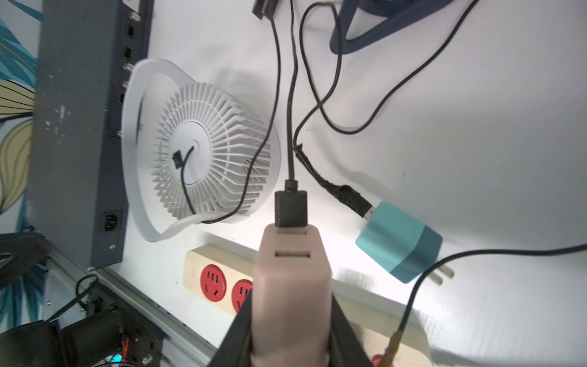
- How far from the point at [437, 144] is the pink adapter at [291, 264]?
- 161 mm.
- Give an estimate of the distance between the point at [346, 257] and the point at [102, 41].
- 433 mm.
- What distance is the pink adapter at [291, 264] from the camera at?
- 67 mm.
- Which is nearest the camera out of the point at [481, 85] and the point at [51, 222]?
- The point at [481, 85].
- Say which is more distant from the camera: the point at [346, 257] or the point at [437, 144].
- The point at [346, 257].
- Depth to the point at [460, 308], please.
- 157 mm.
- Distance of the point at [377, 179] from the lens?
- 182 mm.
